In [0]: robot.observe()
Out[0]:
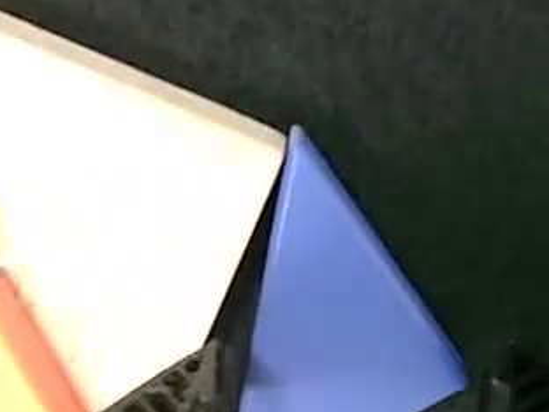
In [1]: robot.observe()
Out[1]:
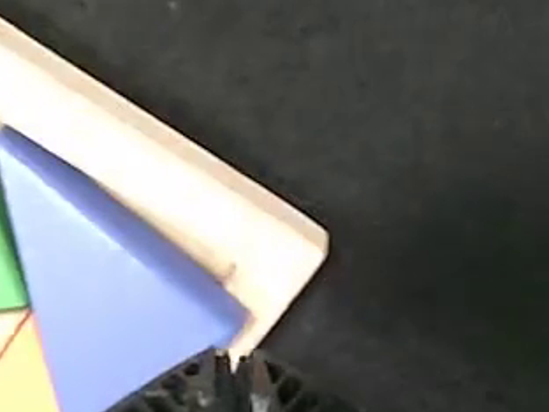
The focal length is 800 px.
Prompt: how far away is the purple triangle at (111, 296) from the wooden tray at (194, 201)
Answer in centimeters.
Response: 2.0 cm.

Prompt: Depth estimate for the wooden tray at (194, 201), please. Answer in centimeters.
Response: 12.9 cm.

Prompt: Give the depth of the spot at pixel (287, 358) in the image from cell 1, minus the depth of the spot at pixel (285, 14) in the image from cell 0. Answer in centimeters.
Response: 3.2 cm.

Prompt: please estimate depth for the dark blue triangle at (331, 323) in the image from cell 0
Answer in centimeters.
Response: 12.7 cm.

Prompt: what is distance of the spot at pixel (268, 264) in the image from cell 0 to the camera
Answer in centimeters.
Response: 12.5 cm.

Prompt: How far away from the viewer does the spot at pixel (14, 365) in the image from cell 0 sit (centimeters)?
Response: 12.8 cm.

